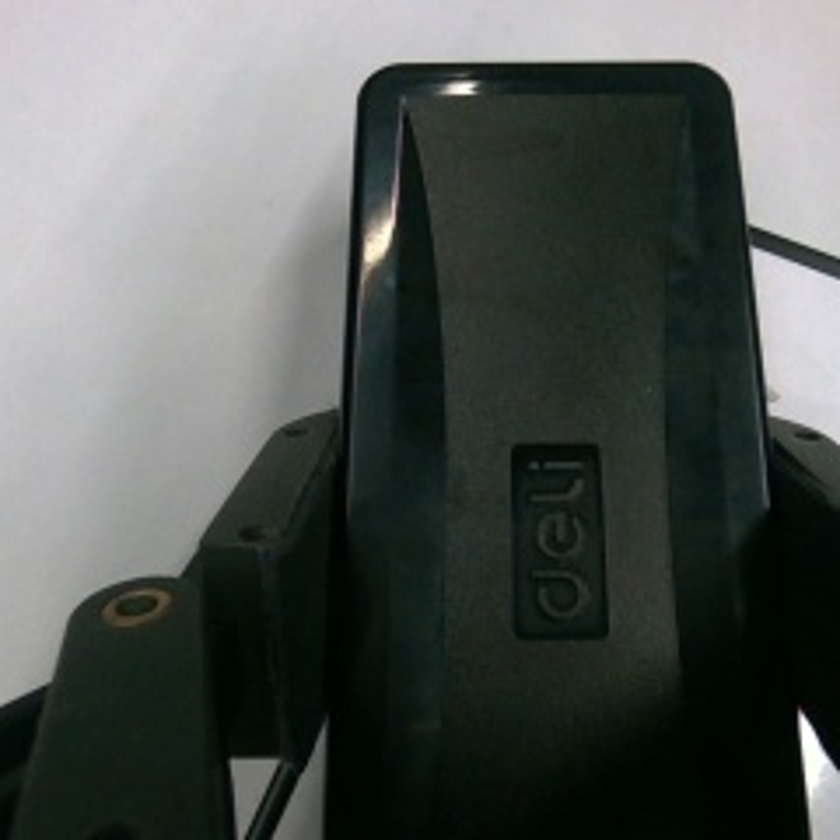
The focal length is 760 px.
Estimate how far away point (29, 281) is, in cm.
13.8
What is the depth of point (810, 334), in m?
0.124
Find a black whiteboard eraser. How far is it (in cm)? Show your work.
Location: (547, 421)
Edges: (348, 451), (764, 451)
Size in pixels = 764 − 348 = 416 px
True size ≈ 4.4 cm
Distance from the camera = focal length × true size / size in pixels = 760 × 4.4 / 416 = 8.0 cm
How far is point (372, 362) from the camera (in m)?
0.083
